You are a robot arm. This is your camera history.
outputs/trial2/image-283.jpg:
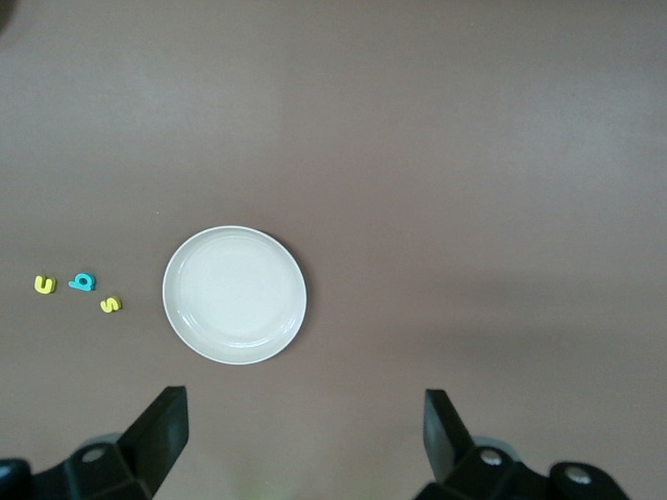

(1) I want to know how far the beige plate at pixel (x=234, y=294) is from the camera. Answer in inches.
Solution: 22.7 inches.
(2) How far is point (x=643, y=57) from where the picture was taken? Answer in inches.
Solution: 20.1 inches.
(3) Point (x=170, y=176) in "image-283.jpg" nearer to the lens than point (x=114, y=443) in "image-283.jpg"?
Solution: No.
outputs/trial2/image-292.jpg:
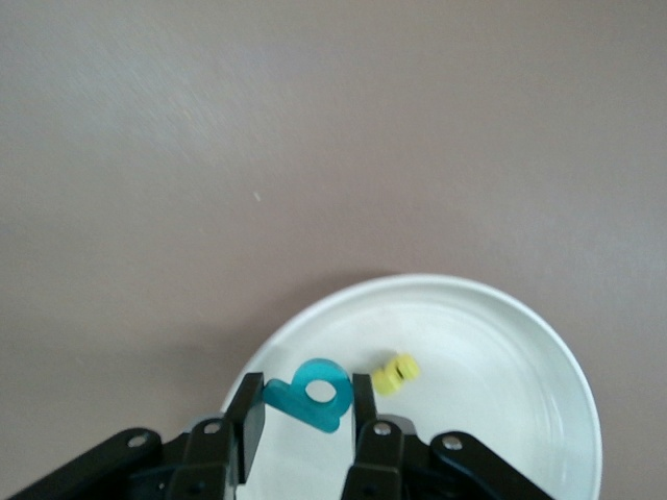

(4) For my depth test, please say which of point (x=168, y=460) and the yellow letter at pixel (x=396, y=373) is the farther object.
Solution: The yellow letter at pixel (x=396, y=373).
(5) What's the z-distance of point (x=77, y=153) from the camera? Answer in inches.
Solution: 7.6 inches.
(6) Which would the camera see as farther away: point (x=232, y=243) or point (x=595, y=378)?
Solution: Point (x=595, y=378).
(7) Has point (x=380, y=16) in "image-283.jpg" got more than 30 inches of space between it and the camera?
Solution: No.
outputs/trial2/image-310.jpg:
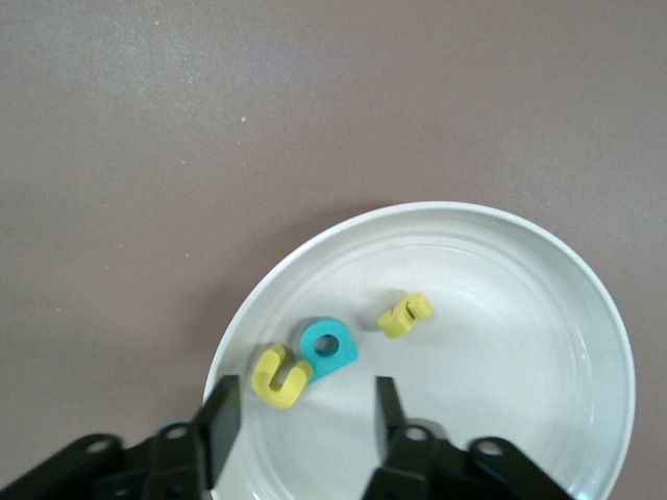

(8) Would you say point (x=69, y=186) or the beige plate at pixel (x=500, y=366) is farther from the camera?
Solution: The beige plate at pixel (x=500, y=366).
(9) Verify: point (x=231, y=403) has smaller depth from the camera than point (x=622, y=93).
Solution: Yes.
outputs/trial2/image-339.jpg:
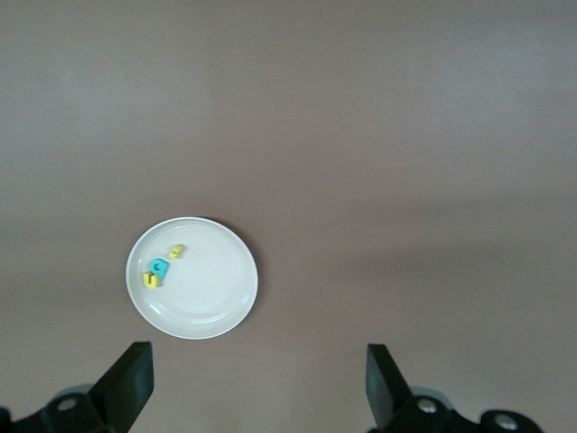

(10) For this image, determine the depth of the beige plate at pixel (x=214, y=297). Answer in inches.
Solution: 23.0 inches.
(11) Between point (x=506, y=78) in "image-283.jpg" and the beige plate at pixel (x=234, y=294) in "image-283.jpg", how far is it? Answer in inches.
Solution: 18.3 inches.
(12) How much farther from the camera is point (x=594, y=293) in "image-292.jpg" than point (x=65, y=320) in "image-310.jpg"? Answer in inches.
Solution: 2.1 inches.
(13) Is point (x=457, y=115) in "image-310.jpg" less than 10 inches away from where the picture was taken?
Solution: Yes.
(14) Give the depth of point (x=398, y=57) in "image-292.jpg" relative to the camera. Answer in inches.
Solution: 8.3 inches.
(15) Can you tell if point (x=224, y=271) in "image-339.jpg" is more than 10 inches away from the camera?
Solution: Yes.
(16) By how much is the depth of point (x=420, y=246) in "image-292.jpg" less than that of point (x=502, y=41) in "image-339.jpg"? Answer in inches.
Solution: 11.6 inches.
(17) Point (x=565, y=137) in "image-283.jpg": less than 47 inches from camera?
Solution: Yes.
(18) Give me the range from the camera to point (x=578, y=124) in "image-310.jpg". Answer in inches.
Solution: 7.8 inches.
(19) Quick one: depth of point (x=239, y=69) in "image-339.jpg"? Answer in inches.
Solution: 20.1 inches.
